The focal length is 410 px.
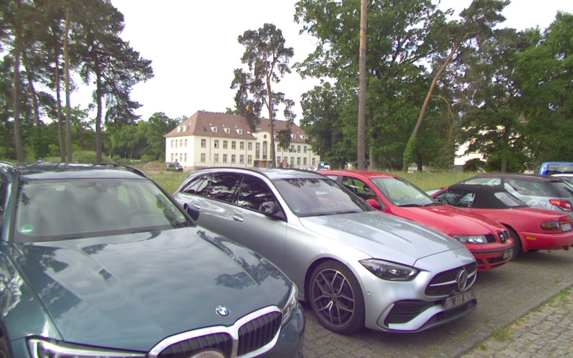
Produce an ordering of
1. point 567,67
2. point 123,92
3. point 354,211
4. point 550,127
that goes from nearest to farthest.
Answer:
point 354,211 < point 123,92 < point 550,127 < point 567,67

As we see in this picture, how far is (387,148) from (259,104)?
69.3 ft

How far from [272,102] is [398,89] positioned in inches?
740

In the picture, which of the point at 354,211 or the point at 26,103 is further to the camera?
the point at 26,103

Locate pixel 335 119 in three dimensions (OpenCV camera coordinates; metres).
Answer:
(9.42, -11.19, 79.44)

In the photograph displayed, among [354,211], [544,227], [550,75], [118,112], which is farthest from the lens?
[550,75]

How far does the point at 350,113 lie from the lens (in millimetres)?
51445

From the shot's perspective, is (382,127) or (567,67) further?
(567,67)

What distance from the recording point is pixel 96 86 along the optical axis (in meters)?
40.6

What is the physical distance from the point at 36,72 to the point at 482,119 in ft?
184

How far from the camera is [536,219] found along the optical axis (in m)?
7.00

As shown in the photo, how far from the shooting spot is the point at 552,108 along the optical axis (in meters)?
62.0

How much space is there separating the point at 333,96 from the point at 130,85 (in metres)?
42.3

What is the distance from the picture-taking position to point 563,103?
6312 centimetres

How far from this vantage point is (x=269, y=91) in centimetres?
5843

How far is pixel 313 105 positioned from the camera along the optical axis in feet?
246

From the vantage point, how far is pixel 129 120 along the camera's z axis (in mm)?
44974

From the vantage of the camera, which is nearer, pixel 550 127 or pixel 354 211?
pixel 354 211

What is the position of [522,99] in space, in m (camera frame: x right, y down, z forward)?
(31.71, -10.32, 56.56)

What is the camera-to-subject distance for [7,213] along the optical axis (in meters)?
3.40

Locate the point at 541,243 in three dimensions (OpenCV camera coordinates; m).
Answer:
(4.19, 1.02, 7.01)

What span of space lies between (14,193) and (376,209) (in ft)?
13.1

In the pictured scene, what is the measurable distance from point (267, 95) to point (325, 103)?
721 inches
